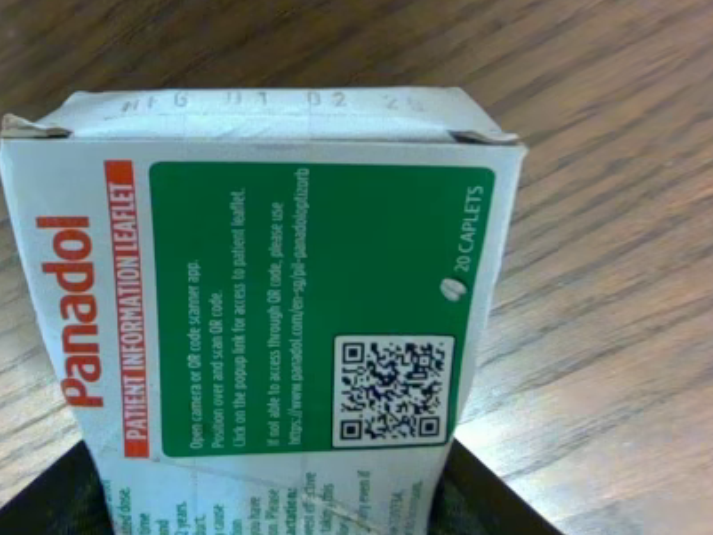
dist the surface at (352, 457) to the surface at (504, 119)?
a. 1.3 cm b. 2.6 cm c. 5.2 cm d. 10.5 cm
c
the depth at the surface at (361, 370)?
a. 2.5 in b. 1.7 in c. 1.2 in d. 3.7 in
a
